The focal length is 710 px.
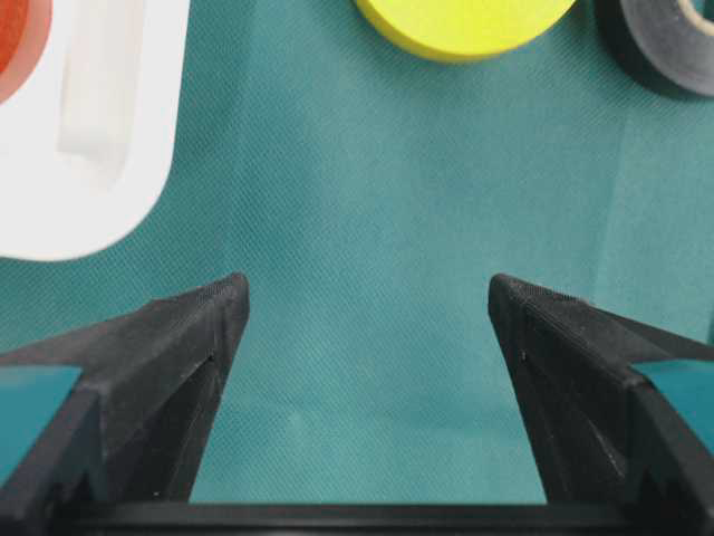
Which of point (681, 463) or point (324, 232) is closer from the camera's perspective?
point (681, 463)

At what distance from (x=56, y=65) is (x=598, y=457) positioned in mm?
180

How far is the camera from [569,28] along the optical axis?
22.2 cm

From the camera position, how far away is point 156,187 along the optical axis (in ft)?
0.593

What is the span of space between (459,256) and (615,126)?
65 millimetres

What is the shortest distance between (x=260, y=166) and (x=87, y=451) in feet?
0.466

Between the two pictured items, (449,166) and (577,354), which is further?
(449,166)

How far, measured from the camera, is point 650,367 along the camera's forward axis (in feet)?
0.324

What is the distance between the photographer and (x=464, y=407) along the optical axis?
0.765 feet

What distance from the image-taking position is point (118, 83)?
210 mm

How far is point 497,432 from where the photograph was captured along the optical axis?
0.771 feet

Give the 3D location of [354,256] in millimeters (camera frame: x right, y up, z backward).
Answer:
(3, 2, -224)

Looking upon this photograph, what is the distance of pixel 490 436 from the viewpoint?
0.235 m

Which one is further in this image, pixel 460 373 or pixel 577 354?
pixel 460 373

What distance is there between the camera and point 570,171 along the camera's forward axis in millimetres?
227

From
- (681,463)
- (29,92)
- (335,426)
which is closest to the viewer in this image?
(681,463)

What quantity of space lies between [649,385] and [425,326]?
0.135 m

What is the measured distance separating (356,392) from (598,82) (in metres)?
0.126

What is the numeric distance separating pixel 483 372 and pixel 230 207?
97mm

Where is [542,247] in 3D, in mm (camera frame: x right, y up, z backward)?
(64, 5, -229)

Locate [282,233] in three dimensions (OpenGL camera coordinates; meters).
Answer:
(-0.019, 0.009, -0.222)

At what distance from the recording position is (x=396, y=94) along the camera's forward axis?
0.220 m

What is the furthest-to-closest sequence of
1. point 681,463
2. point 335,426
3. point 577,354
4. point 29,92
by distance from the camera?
1. point 335,426
2. point 29,92
3. point 577,354
4. point 681,463
